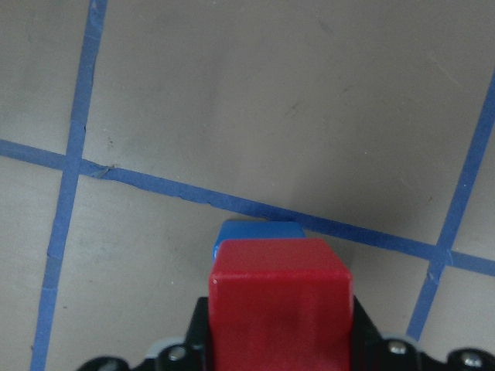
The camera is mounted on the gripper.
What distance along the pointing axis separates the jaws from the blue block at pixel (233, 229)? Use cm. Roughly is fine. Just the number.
5

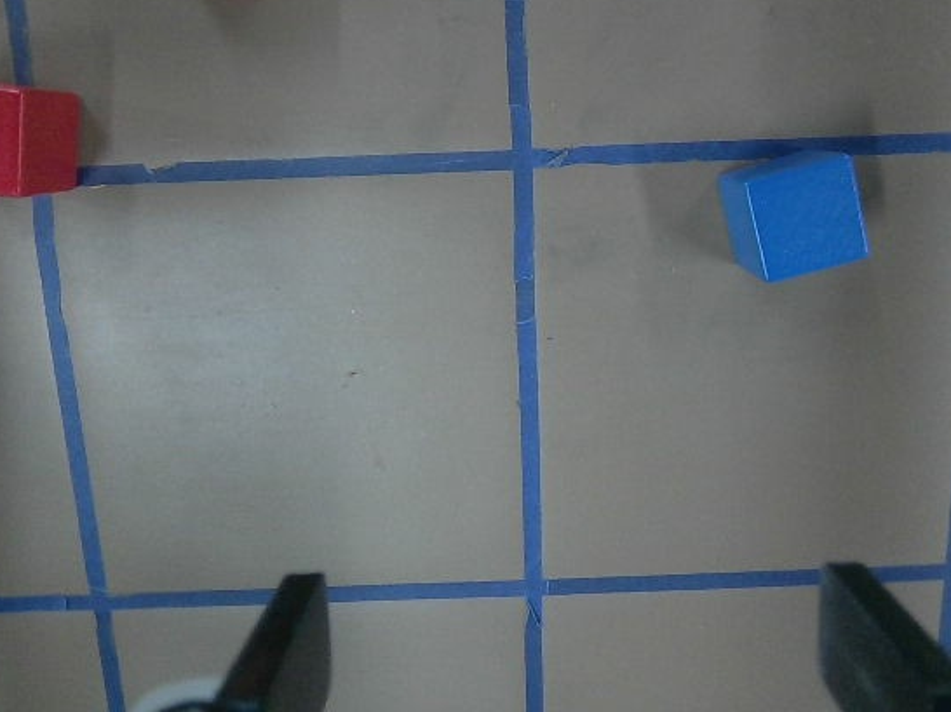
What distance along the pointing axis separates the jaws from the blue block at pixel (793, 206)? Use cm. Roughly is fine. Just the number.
21

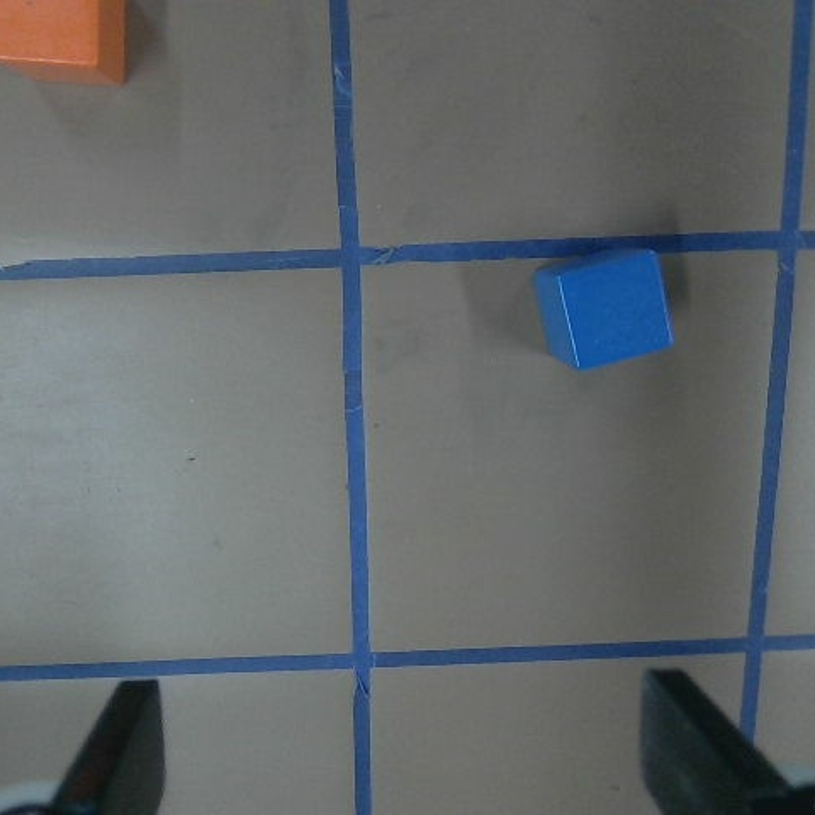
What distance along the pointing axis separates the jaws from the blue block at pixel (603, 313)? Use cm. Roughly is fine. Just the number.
23

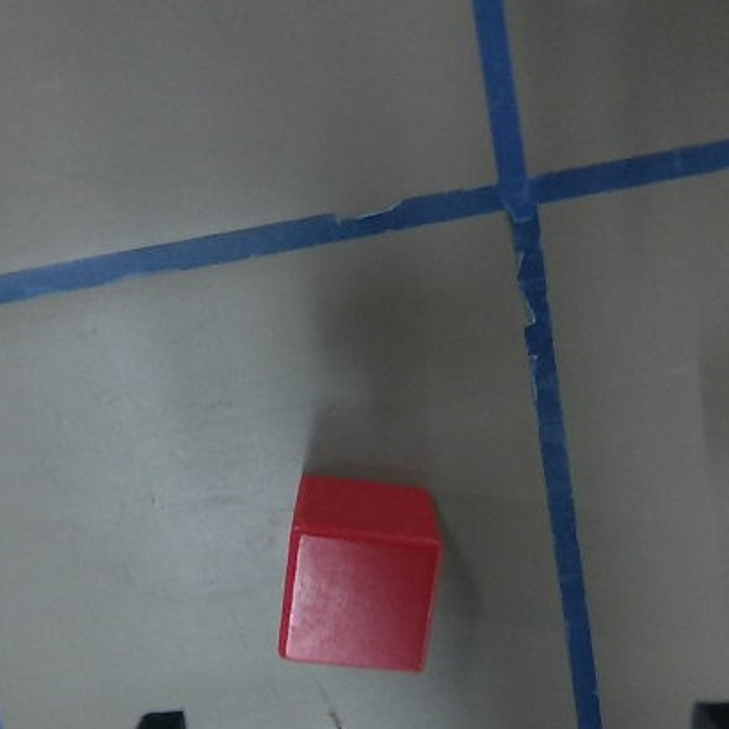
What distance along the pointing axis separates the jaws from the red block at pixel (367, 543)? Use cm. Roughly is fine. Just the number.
10

